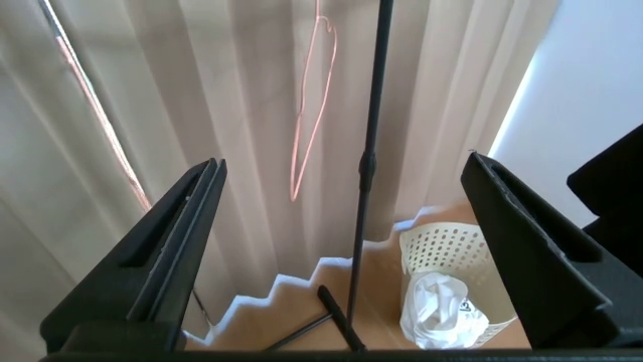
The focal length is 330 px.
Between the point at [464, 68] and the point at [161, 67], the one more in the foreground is the point at [161, 67].
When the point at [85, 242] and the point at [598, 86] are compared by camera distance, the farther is the point at [598, 86].
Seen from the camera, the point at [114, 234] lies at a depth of 83.9cm.
